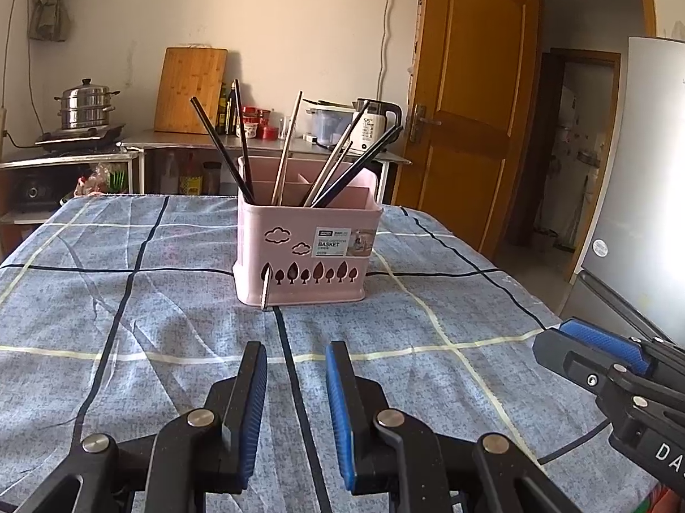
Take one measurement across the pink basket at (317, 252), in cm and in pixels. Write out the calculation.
Actual size: about 14.5 cm
Edges: (237, 229), (374, 238)
Size in pixels = sqrt((374 - 237)^2 + (238 - 229)^2) = 137 px
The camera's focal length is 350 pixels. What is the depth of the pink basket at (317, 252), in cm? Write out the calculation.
Depth = focal length * actual size / size in pixels = 350 * 14.5 / 137 = 37.0 cm
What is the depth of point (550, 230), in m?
2.998
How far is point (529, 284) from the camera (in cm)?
217.8
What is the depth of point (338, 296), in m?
0.392
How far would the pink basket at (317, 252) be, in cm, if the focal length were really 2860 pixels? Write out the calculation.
Depth = focal length * actual size / size in pixels = 2860 * 14.5 / 137 = 302.7 cm
